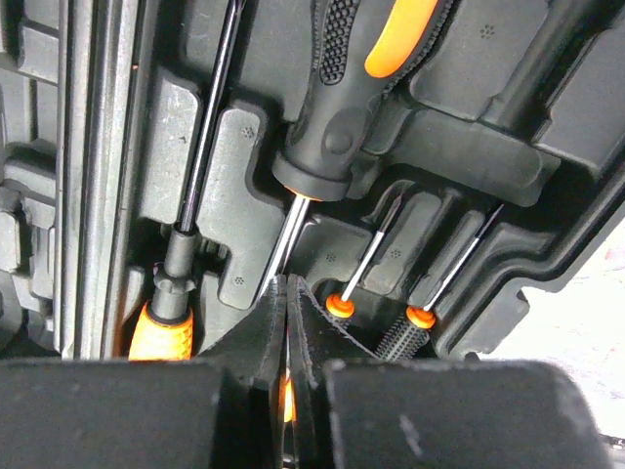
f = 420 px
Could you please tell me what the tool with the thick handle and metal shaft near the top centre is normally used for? Turning screws
How far back from the lens is point [433, 99]? Around 11.9 cm.
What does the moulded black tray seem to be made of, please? Plastic
How far back from the lens is the case at pixel [515, 147]? I'd say 13.6 cm.
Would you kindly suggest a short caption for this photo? Gripper over a toolbox of screwdrivers
Which is at less depth: point [119, 234] or point [334, 81]? Point [334, 81], I think.
